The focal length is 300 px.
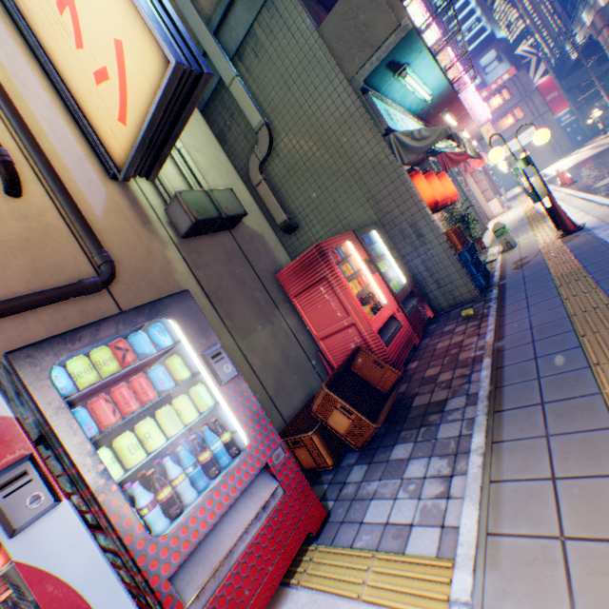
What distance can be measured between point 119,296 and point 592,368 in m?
3.96

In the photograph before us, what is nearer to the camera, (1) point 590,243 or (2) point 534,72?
(1) point 590,243

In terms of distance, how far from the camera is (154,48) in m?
2.35

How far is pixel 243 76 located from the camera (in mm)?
6262

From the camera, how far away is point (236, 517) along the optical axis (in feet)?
6.40

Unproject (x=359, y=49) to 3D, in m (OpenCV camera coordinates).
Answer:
(0.91, -4.25, 5.06)

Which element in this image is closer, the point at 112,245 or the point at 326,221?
the point at 112,245

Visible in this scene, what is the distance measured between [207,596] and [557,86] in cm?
5607

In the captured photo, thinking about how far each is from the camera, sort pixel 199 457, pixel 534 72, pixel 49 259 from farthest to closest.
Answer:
pixel 534 72
pixel 49 259
pixel 199 457

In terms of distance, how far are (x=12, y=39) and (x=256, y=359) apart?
171 inches

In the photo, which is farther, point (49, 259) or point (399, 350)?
point (399, 350)

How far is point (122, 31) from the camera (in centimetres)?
247

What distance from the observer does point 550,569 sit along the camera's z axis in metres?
1.29

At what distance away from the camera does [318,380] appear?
4.27 m

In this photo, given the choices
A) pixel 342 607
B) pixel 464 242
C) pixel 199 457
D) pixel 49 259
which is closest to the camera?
pixel 342 607

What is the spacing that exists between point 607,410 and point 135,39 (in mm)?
4233

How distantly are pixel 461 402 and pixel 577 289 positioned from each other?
2097mm

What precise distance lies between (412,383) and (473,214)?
1146 centimetres

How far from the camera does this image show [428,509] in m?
1.94

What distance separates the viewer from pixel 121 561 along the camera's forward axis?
1662mm

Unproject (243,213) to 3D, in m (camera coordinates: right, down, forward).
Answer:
(-0.82, -1.22, 4.08)

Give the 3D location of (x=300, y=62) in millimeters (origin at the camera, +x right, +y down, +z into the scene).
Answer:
(-78, -4439, 5582)

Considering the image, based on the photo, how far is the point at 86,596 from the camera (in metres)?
1.34
